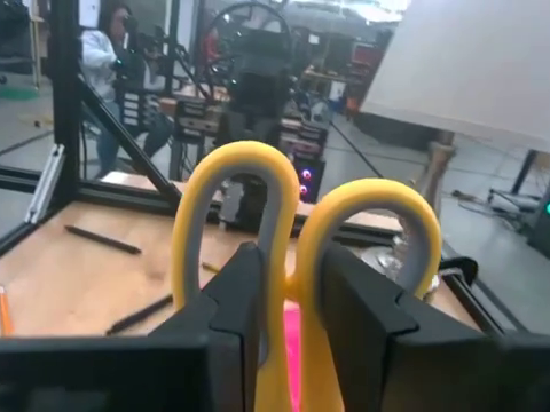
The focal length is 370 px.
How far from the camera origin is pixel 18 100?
4.36m

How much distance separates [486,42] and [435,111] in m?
0.09

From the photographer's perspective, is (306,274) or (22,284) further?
(22,284)

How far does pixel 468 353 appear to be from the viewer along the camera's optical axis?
4.5 cm

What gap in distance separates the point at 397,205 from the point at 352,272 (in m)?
0.03

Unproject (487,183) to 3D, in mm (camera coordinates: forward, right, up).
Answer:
(4526, 2516, 265)

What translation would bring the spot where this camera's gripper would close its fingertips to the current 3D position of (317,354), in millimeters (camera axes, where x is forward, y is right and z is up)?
(0, 7, -25)

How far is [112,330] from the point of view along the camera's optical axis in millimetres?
422

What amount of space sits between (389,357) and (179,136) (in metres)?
0.43

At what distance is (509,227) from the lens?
3755 millimetres

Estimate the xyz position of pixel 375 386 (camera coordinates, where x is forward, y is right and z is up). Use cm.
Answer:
(6.9, 1.8, -3.3)

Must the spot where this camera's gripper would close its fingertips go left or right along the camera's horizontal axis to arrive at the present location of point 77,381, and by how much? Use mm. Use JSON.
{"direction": "left", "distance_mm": 23}

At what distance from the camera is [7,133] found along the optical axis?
332.0cm

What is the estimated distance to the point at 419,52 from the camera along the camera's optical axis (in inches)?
18.40

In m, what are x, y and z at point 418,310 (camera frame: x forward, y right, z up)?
(0.069, 0.026, -0.019)

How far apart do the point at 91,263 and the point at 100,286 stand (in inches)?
2.40

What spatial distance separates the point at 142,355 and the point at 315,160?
43.9cm

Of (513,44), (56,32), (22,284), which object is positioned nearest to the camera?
(513,44)

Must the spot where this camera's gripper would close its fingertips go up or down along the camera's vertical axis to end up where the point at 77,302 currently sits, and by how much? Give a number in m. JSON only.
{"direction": "down", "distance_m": 0.103}

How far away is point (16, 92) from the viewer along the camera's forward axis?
4.55 meters

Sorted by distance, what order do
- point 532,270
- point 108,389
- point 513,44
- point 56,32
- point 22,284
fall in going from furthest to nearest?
point 532,270
point 56,32
point 22,284
point 513,44
point 108,389

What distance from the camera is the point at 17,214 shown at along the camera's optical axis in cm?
60.0

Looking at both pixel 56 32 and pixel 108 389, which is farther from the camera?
pixel 56 32

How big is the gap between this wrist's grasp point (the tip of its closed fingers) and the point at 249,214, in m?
0.61

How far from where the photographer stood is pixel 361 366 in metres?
0.07

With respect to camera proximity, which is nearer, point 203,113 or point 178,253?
point 178,253

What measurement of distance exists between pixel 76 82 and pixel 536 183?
16.214 ft
